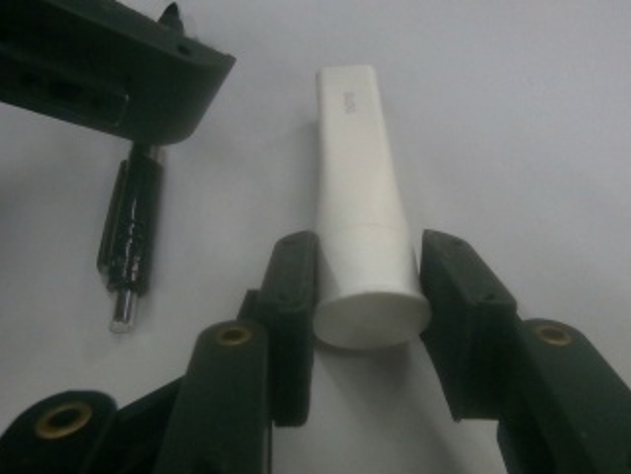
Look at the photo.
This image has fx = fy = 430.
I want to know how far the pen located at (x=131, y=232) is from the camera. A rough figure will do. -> 5 inches
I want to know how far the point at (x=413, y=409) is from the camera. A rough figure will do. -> 4 inches
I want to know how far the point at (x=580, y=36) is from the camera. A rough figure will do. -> 7 inches
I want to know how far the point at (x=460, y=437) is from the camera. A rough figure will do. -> 4 inches
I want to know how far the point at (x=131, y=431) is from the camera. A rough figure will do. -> 2 inches
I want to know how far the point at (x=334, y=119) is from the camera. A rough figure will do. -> 4 inches
